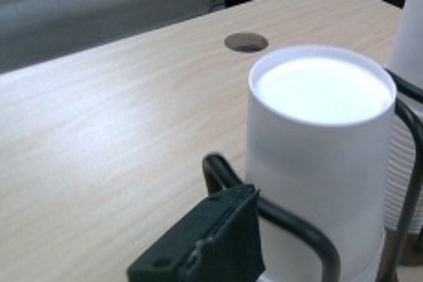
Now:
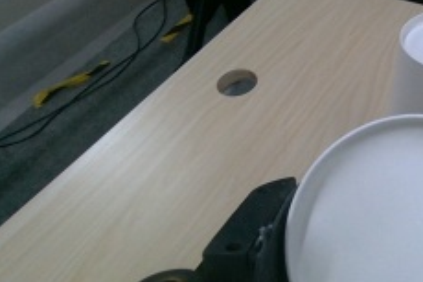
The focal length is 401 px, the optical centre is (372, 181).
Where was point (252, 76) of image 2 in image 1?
[264, 42]
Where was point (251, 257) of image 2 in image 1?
on the gripper
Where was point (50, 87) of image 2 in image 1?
hidden
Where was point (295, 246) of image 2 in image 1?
moved
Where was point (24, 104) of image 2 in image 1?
hidden
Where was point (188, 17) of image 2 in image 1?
hidden
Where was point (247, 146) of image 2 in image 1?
[235, 93]
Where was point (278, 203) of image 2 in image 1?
on the gripper
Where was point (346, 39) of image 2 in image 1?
[368, 37]
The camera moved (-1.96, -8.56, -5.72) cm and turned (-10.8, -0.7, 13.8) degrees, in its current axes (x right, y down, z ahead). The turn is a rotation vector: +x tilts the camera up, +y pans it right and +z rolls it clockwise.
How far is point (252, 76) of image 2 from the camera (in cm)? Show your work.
Same point in image 1: (264, 42)
Lens distortion: small
Corrected for the turn = (264, 42) rotated by (10.8, 0.7, -13.8) degrees = (219, -15)
Shift in y = -15 − 76 = -91 px
Pixels from centre = -15 − 181 = -196 px
Depth = (focal length × move down − pixels from centre × move ahead) ÷ shift = (401 × (-8.56) − (-196) × (-5.72)) ÷ (-91) = (-3432.56 − 1121.12) ÷ (-91) = -4553.68 ÷ (-91) = 50.0 cm
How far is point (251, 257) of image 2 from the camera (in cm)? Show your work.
Same point in image 1: it moves with the camera, so can't triangulate
Depth ≈ 7.0 cm
